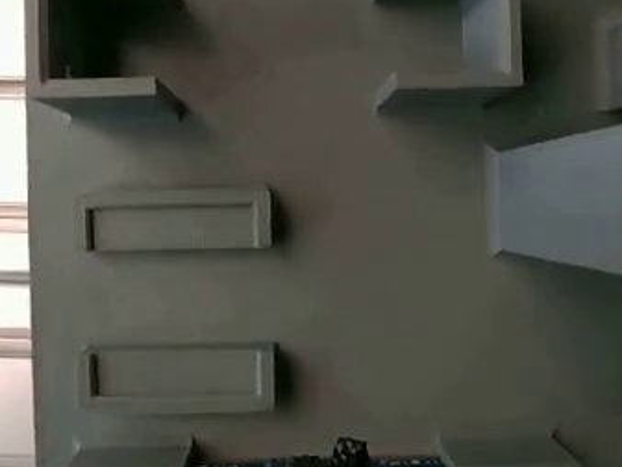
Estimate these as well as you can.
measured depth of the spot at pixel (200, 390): 21.6 centimeters
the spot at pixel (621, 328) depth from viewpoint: 23.1 centimeters
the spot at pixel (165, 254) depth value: 22.3 centimeters
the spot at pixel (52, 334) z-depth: 22.4 centimeters
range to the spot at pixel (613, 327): 23.1 centimeters
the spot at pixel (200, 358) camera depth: 21.7 centimeters
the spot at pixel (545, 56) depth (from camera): 22.5 centimeters
